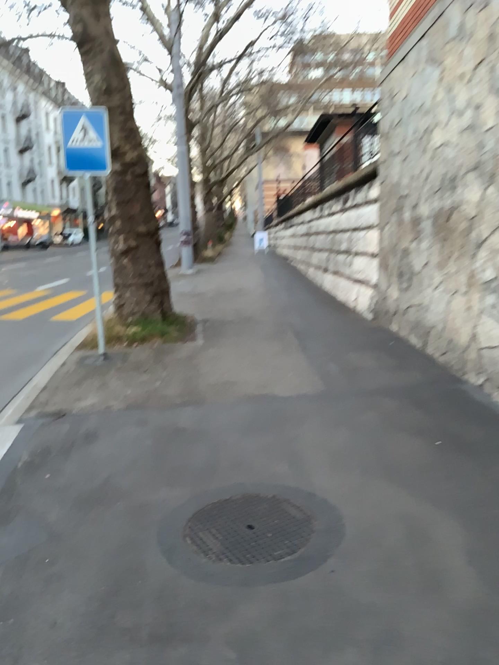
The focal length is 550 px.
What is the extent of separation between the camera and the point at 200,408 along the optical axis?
4.71 metres

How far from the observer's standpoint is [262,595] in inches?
91.0

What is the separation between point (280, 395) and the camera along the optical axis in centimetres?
487

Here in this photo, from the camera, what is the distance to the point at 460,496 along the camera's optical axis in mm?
3018

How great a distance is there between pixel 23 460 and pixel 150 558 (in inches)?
65.2

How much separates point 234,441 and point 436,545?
1.70 meters

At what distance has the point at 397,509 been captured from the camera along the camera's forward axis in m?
2.92

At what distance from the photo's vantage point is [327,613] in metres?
2.18

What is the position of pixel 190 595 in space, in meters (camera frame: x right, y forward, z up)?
(-0.25, 2.35, -1.14)

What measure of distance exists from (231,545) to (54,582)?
82 cm

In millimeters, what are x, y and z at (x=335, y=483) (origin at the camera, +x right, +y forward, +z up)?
(508, 3248, -925)

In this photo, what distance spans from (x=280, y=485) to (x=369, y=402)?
1.51 m

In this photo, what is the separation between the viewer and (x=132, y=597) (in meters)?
2.35

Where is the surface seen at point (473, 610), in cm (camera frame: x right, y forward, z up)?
(88, 217, -112)

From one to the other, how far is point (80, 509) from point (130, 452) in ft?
2.55

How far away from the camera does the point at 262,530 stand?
2799 millimetres

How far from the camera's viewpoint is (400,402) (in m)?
4.47
